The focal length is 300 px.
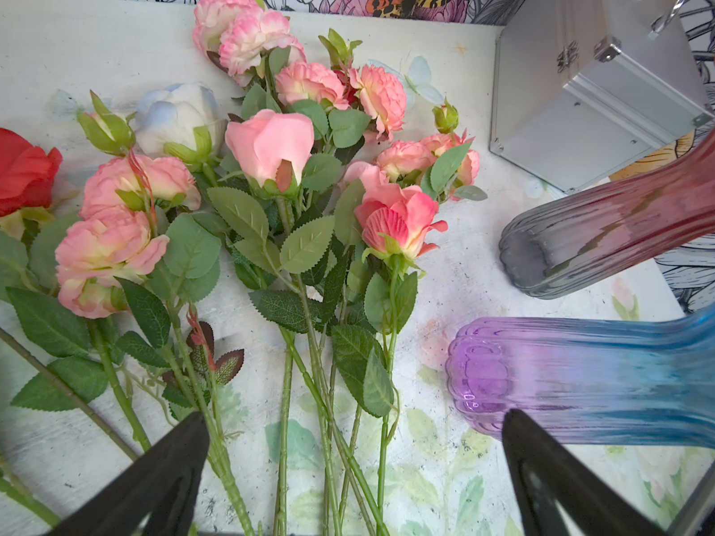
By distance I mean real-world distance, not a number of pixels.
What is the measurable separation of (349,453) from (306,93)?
0.281 metres

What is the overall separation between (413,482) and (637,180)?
31.6 centimetres

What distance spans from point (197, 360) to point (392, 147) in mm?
255

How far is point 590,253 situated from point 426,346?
0.185 m

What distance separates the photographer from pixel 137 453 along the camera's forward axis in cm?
21.0

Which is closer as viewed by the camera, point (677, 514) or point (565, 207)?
point (565, 207)

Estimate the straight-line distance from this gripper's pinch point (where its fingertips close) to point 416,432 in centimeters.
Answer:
21.5

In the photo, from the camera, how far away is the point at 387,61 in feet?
1.353

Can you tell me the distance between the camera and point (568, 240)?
0.308 meters

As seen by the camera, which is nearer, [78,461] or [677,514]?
[78,461]

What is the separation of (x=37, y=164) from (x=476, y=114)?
0.486 metres

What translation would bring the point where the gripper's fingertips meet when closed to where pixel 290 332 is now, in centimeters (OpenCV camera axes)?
(-5.4, -0.1, 14.3)

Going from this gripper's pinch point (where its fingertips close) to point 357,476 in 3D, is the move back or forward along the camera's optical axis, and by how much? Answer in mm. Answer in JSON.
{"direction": "forward", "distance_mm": 130}

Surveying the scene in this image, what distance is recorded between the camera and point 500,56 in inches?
19.11

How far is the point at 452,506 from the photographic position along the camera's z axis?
0.274 m

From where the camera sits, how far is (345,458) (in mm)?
229

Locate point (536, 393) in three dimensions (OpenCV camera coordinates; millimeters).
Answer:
(131, 85, 220)

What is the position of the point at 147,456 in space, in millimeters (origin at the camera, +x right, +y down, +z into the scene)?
(-52, 44, 76)

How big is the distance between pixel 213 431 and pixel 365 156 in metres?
0.280

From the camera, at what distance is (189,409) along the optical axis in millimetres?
204

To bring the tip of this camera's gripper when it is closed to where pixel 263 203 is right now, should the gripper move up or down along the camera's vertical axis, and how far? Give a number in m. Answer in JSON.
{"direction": "up", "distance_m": 0.097}

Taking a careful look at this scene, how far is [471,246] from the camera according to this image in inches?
14.45

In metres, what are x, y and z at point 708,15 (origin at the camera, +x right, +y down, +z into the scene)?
(0.503, -0.338, 0.417)

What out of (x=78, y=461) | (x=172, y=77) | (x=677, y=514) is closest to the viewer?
(x=78, y=461)

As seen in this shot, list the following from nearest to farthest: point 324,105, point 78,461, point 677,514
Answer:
point 78,461, point 324,105, point 677,514

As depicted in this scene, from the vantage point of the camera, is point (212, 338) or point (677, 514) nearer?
point (212, 338)

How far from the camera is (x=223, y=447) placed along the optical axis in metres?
0.212
